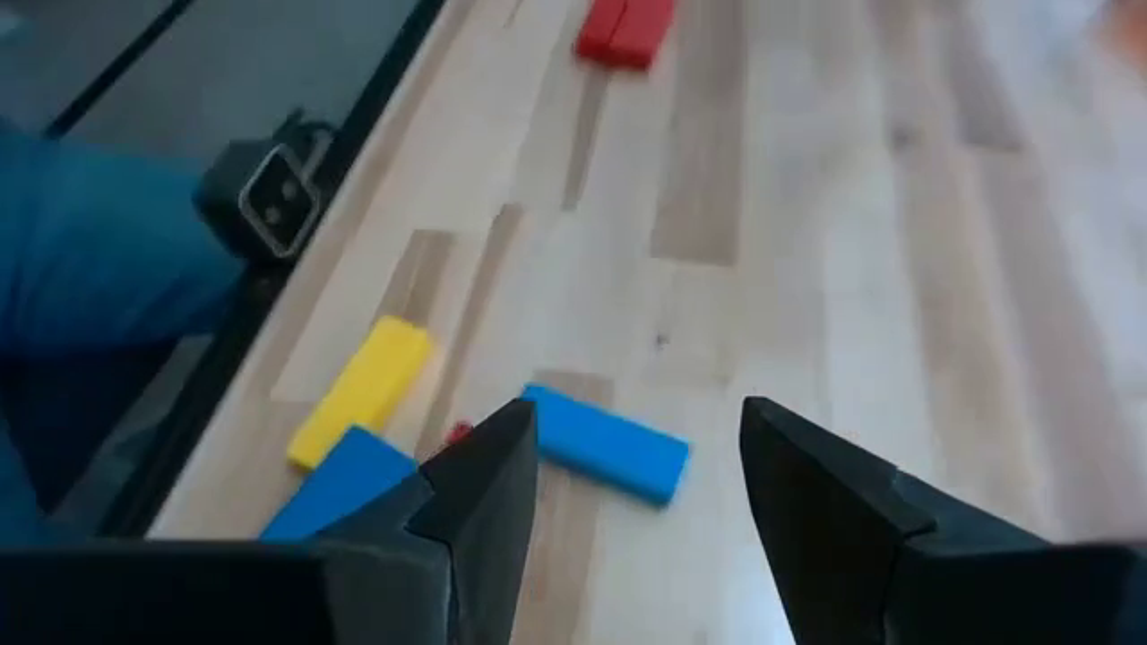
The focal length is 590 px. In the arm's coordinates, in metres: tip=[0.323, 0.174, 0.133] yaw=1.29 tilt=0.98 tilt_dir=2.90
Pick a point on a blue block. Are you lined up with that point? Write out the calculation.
Blue block: at (595, 441)
Where the gripper would land if lowered straight down: (632, 585)
Error right in the image ≈ -0.013 m
Error up in the image ≈ 0.051 m
Image right, in the arm's axes = (cos(yaw), sin(yaw)) = (cos(1.29), sin(1.29)) = (0.277, 0.961)
Image up, in the arm's axes = (-sin(yaw), cos(yaw)) = (-0.961, 0.277)
Move = error right × image right + error up × image up = -0.013 × (0.277, 0.961) + 0.051 × (-0.961, 0.277) = (-0.053, 0.002) m
Goal = tip + move = (0.323, 0.174) + (-0.053, 0.002) = (0.270, 0.176) m
Length of the move = √((-0.053)² + 0.002²) = 0.053 m
Lined up (within 0.02 m)? 0.053 ≥ 0.02, so no
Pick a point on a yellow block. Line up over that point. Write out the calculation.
Yellow block: at (380, 373)
Where the gripper would land if lowered straight down: (632, 585)
Error right in the image ≈ -0.107 m
Error up in the image ≈ 0.084 m
Image right, in the arm's axes = (cos(yaw), sin(yaw)) = (cos(1.29), sin(1.29)) = (0.277, 0.961)
Image up, in the arm's axes = (-sin(yaw), cos(yaw)) = (-0.961, 0.277)
Move = error right × image right + error up × image up = -0.107 × (0.277, 0.961) + 0.084 × (-0.961, 0.277) = (-0.110, -0.080) m
Goal = tip + move = (0.323, 0.174) + (-0.110, -0.080) = (0.213, 0.094) m
Length of the move = √((-0.110)² + (-0.080)²) = 0.136 m
Lined up already (within 0.02 m)? 0.136 ≥ 0.02, so no
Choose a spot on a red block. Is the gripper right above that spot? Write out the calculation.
Red block: at (603, 34)
Where the gripper would land if lowered straight down: (632, 585)
Error right in the image ≈ -0.005 m
Error up in the image ≈ 0.344 m
Image right, in the arm's axes = (cos(yaw), sin(yaw)) = (cos(1.29), sin(1.29)) = (0.277, 0.961)
Image up, in the arm's axes = (-sin(yaw), cos(yaw)) = (-0.961, 0.277)
Move = error right × image right + error up × image up = -0.005 × (0.277, 0.961) + 0.344 × (-0.961, 0.277) = (-0.332, 0.090) m
Goal = tip + move = (0.323, 0.174) + (-0.332, 0.090) = (-0.009, 0.264) m
Length of the move = √((-0.332)² + 0.090²) = 0.344 m
Lined up (within 0.02 m)? 0.344 ≥ 0.02, so no
